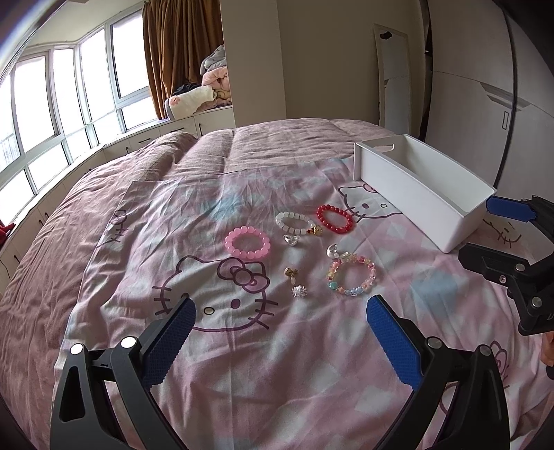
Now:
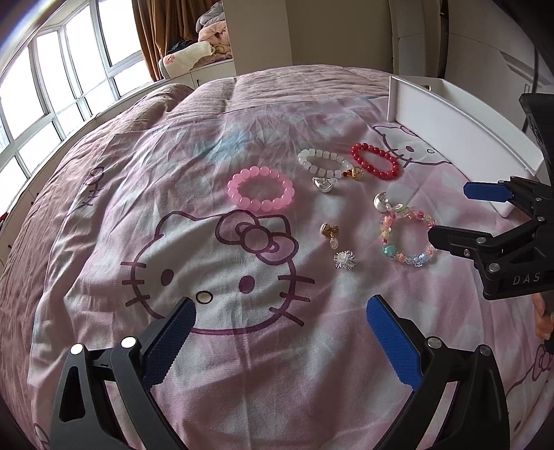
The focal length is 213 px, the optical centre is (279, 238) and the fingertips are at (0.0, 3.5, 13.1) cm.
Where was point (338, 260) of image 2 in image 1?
[294, 291]
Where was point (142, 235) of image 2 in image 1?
[167, 270]
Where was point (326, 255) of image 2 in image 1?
[288, 288]
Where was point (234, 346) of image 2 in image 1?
[226, 338]
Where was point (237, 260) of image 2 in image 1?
[230, 289]
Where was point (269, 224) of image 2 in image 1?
[252, 267]
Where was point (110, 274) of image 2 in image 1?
[144, 293]
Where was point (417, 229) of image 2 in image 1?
[358, 270]
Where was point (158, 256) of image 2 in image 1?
[179, 284]
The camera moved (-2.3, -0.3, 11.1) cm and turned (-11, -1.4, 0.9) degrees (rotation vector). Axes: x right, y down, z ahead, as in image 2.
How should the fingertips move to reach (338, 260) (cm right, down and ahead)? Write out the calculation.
Same point in image 1: (294, 291)
Lens distortion: small
Without the rotation = (294, 291) rotated by (11, 1.4, -0.9) degrees = (299, 249)
Shift in x = 299 - 338 = -39 px
Pixels from centre = 299 - 279 = 20 px
Depth = (focal length * move right - pixels from centre * move ahead) / shift = (213 * (-2.3) - 20 * 11.1) / (-39) = (-489.9 - 222) / (-39) = -711.9 / (-39) = 18.3 cm
Right of the camera = (x - centre x) * depth / focal length = (338 - 279) * 18.3 / 213 = 5.1 cm
Down from the camera = (y - centre y) * depth / focal length = (260 - 238) * 18.3 / 213 = 1.9 cm
Offset = (right, down, depth) - fingertips = (5.1, 1.9, 18.3) - (0.0, 3.5, 13.1) = (5.1, -1.6, 5.2) cm
Would the fingertips close on that exact spot? no
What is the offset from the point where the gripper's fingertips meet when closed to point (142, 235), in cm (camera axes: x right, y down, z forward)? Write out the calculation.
Same point in image 1: (167, 270)
Lens distortion: too large to triangulate
Depth: about 18.6 cm
Right of the camera: about -14.0 cm
Down from the camera: about -0.3 cm
Offset = (right, down, depth) - fingertips = (-14.0, -0.3, 18.6) - (0.0, 3.5, 13.1) = (-14.0, -3.8, 5.5) cm
Would the fingertips close on that exact spot? no
